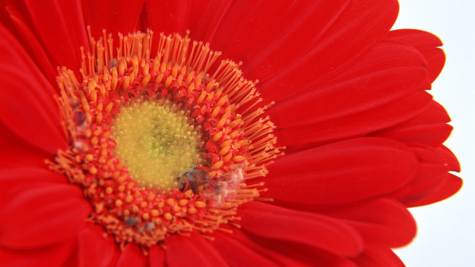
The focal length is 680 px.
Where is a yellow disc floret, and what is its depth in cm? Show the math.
Location: (155, 143)
Endpoints: (120, 109), (184, 173)
Size in the image = √((184 - 120)² + (173 - 109)²) = 91 px
Actual size ≈ 1.3 cm
Depth = focal length · actual size / size in the image = 680 · 1.3 / 91 = 9.7 cm
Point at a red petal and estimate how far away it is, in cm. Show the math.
Location: (356, 88)
Endpoints: (272, 120), (424, 61)
Size in the image = √((424 - 272)² + (120 - 61)²) = 163 px
Actual size ≈ 2.3 cm
Depth = focal length · actual size / size in the image = 680 · 2.3 / 163 = 9.6 cm
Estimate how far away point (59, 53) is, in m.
0.09
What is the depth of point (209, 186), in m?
0.10
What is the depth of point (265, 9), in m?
0.10
